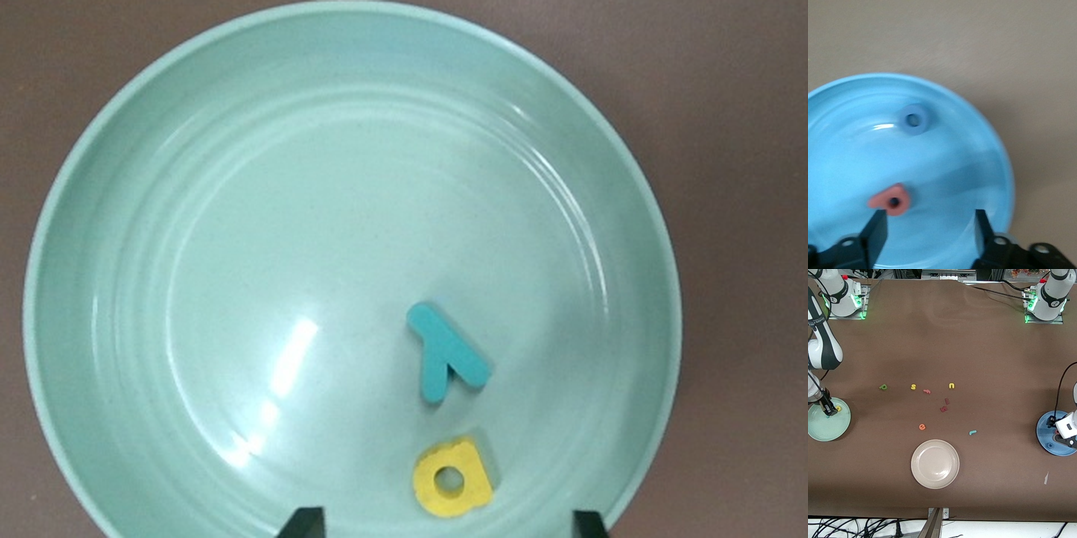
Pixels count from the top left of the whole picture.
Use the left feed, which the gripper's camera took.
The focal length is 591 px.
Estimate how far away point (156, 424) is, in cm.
19.2
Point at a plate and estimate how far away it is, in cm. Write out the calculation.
Location: (153, 260)
Endpoints: (46, 204), (661, 436)
Apparent size = √((661 − 46)² + (436 − 204)²) = 657 px
Real size ≈ 19.7 cm
Distance from the camera = focal length × real size ÷ apparent size = 591 × 19.7 ÷ 657 = 17.7 cm
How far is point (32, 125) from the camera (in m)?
0.194
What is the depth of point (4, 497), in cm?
20.4
